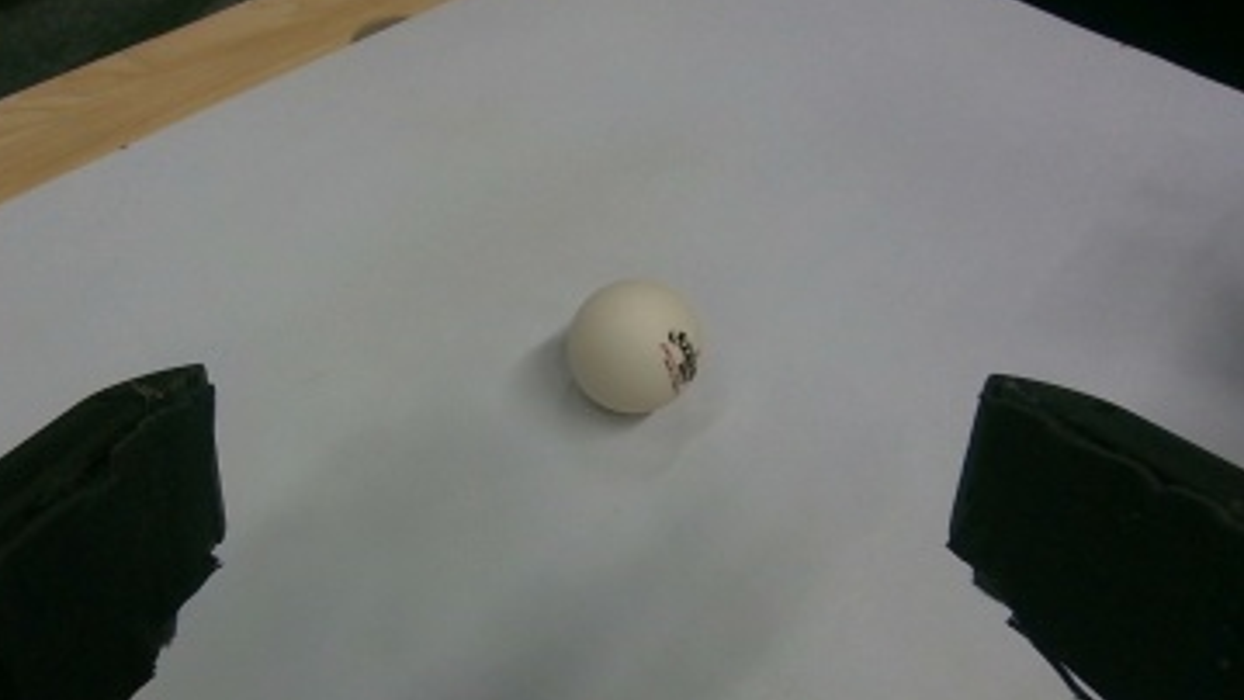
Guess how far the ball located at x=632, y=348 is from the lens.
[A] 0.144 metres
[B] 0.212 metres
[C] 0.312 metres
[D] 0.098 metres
B
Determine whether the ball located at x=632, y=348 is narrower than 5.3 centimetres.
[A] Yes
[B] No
A
